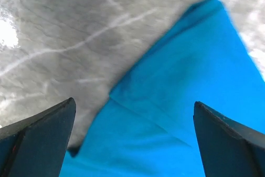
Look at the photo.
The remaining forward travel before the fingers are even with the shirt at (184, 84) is 47mm.
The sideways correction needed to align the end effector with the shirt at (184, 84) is 48mm to the right.
